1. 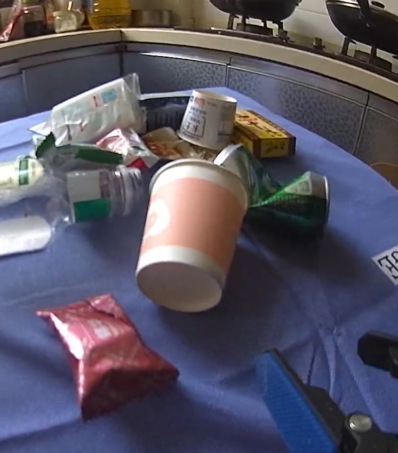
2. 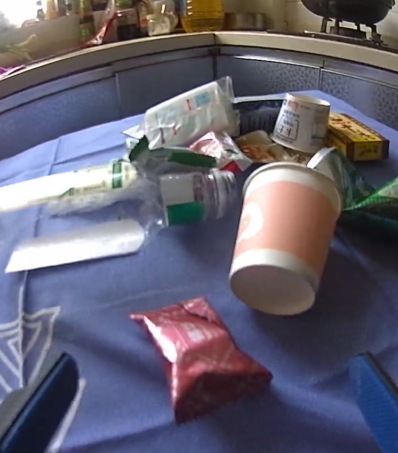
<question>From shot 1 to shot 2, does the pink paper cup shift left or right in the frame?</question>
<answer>Right</answer>
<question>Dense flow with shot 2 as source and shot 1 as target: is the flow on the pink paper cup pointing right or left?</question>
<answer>Left</answer>
